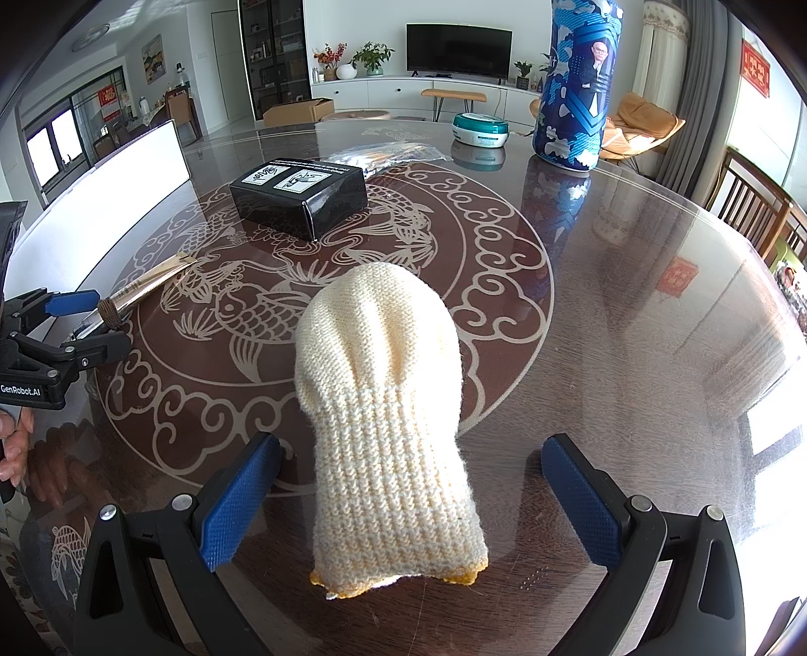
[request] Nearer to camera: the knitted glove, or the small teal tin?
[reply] The knitted glove
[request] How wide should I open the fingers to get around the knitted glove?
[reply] 44 millimeters
